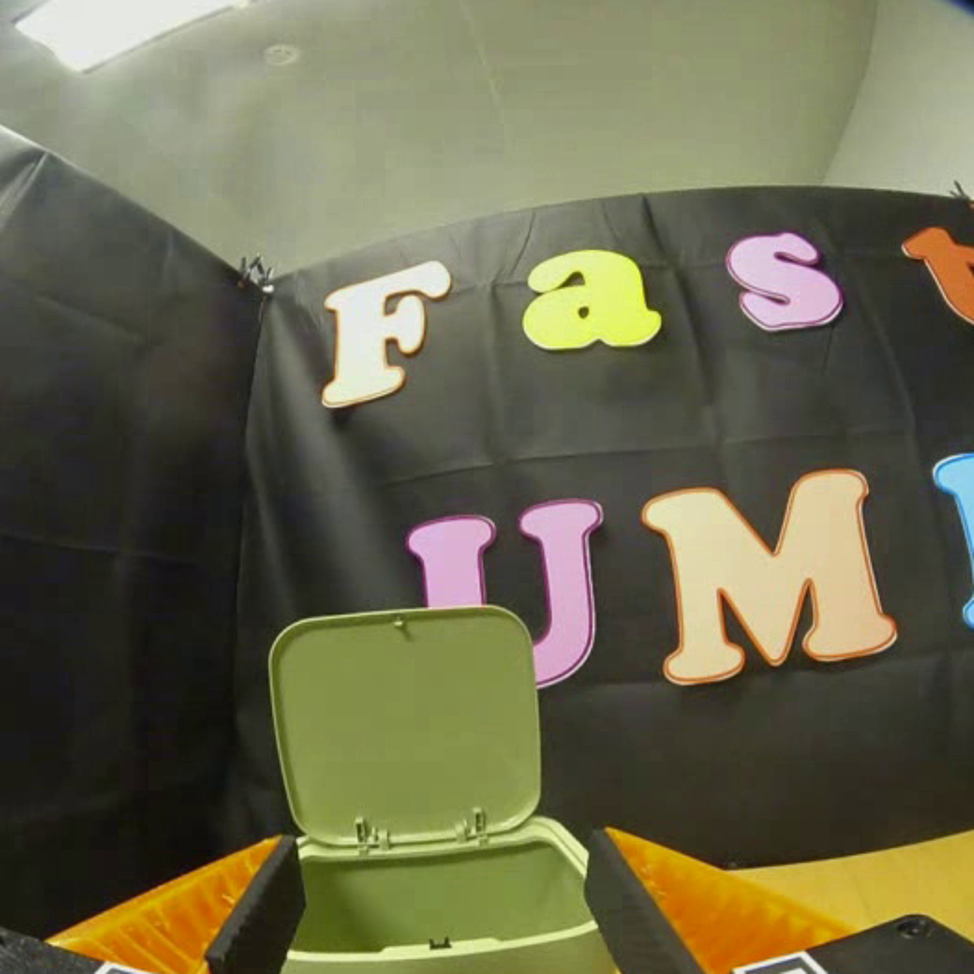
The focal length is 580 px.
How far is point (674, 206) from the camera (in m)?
0.830
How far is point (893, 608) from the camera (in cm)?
66.2
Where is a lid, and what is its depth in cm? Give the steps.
Location: (408, 732)
Opposite edges: (276, 736), (535, 716)
Size in the image = sqrt((535 - 276)**2 + (736 - 716)**2) = 260 px
Real size ~ 19.3 cm
Depth = focal length * real size / size in the image = 580 * 19.3 / 260 = 43.1 cm
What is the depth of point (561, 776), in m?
0.836
